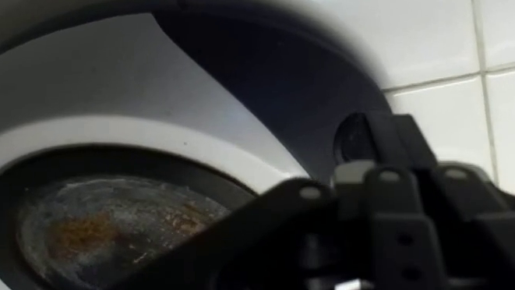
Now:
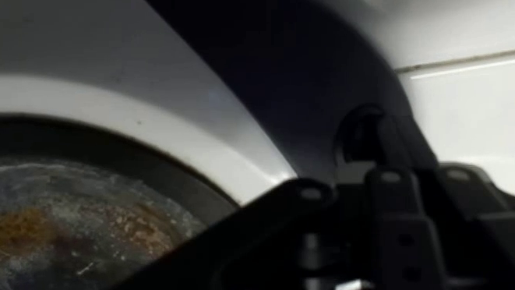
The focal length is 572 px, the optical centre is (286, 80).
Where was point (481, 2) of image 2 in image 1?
[414, 45]
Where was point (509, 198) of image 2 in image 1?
on the gripper
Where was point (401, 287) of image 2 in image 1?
on the gripper
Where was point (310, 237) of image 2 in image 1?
on the gripper
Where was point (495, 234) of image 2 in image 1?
on the gripper
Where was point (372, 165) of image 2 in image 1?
on the gripper
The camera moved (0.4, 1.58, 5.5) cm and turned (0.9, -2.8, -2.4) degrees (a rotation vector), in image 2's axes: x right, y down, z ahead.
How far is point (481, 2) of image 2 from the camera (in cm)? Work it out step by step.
Match in image 1: (414, 45)
Lens distortion: small
Corrected for the turn = (414, 45) rotated by (-0.9, 2.8, 2.4) degrees = (445, 60)
Shift in y = 60 − 2 = 58 px
Pixels from centre = 60 − 80 = -20 px
Depth = (focal length × move down − pixels from centre × move ahead) ÷ shift = (572 × 1.58 − (-20) × 5.5) ÷ 58 = (903.76 − (-110)) ÷ 58 = 1013.76 ÷ 58 = 17.5 cm
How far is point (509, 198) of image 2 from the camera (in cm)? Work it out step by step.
Match in image 1: it moves with the camera, so can't triangulate
Estimated depth ≈ 12.4 cm
